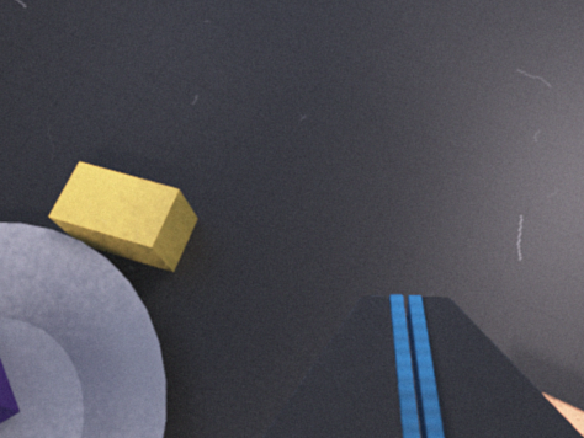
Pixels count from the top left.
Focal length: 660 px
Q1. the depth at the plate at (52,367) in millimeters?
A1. 244 millimeters from the camera.

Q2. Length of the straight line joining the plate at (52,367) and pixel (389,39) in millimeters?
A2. About 188 millimeters.

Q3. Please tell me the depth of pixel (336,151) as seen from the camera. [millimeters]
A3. Roughly 268 millimeters from the viewpoint.

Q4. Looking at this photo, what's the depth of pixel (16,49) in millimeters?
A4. Somewhere near 311 millimeters.

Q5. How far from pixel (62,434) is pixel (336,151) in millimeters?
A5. Estimated: 142 millimeters.

